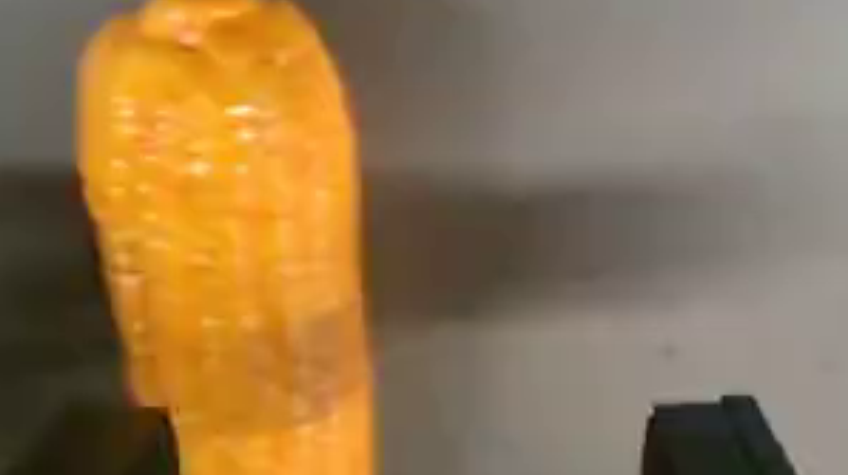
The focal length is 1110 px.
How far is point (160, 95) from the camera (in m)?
0.172
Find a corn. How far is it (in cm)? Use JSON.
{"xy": [212, 109], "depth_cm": 17.1}
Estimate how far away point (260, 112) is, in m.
0.173
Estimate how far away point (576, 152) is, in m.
0.220
